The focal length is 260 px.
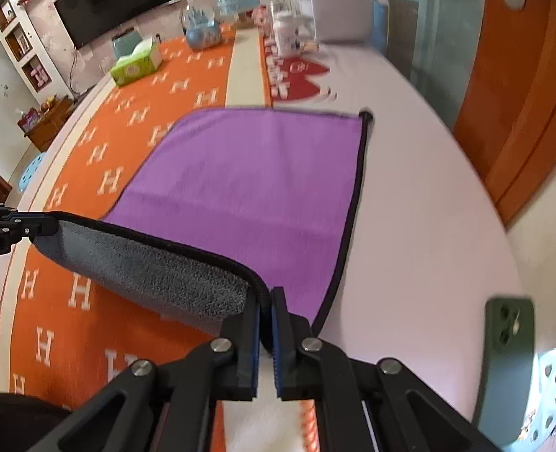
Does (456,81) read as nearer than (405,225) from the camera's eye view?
No

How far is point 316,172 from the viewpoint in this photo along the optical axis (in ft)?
0.906

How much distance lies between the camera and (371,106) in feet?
1.120

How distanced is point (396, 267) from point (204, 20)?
0.735 m

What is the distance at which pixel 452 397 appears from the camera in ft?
0.472

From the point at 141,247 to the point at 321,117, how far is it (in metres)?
0.282

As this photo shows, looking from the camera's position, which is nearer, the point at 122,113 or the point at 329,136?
the point at 329,136

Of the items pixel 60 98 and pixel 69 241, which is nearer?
pixel 69 241

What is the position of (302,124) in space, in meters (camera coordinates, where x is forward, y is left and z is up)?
(0.321, -0.034, 0.134)

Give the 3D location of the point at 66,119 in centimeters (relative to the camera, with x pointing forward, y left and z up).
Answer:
(169.0, 202.4, 104.1)

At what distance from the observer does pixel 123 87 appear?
547 millimetres

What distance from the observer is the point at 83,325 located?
21.4cm

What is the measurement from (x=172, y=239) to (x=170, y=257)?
0.126 m

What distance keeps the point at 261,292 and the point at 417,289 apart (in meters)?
0.164

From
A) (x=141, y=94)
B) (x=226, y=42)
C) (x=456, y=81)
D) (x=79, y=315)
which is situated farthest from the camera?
(x=226, y=42)

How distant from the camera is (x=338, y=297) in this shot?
0.684ft

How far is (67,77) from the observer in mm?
1593

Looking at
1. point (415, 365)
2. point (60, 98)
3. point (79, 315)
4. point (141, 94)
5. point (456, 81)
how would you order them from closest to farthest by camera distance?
point (415, 365), point (79, 315), point (456, 81), point (141, 94), point (60, 98)

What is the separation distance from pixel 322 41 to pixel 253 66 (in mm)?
197

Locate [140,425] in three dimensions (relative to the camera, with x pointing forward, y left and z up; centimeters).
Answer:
(4.0, 3.2, -4.8)

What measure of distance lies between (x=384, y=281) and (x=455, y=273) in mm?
78

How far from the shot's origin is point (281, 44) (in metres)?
0.434

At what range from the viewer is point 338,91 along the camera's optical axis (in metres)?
0.370
